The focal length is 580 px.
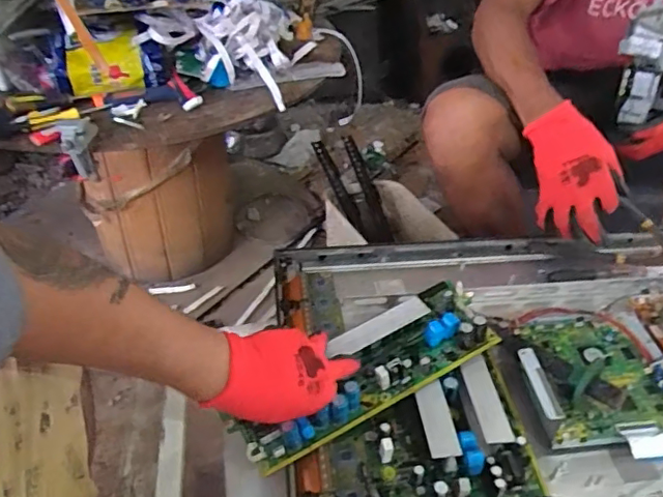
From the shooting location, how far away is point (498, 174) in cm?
89.9

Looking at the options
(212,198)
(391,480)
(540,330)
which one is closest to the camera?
(391,480)

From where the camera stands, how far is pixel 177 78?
852 mm

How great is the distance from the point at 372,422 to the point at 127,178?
68.7 cm

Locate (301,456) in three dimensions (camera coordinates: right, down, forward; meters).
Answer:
(-0.030, 0.211, 0.587)

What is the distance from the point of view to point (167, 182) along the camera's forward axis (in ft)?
3.533

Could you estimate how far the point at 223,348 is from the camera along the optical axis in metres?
0.487

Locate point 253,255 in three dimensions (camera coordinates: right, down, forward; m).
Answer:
(-0.174, 0.015, 1.286)

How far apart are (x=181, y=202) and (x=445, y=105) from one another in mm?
535

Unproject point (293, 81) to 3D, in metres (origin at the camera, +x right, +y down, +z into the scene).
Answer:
(-0.061, -0.271, 0.934)

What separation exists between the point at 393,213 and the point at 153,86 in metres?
0.645

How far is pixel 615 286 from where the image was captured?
31.80 inches

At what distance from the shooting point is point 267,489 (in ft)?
1.974

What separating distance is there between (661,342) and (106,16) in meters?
0.878

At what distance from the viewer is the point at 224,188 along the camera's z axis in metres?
1.233

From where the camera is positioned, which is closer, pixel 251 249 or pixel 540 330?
pixel 540 330

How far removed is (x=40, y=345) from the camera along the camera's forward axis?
42.8 centimetres

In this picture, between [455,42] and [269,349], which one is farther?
[455,42]

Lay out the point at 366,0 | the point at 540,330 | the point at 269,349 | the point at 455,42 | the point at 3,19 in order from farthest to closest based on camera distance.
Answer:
the point at 455,42
the point at 366,0
the point at 3,19
the point at 540,330
the point at 269,349

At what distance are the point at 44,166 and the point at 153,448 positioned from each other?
1.145 metres

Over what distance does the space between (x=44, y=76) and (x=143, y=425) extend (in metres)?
0.506

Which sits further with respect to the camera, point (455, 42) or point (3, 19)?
point (455, 42)

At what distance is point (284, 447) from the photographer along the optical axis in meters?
0.587
